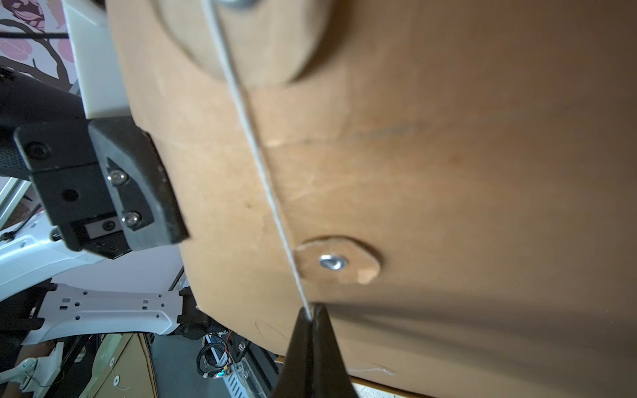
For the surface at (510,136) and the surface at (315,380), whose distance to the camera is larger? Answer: the surface at (315,380)
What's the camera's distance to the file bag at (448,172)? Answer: 40mm
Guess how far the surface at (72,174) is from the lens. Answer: 111mm
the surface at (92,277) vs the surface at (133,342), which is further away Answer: the surface at (133,342)
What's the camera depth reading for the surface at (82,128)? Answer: 109mm
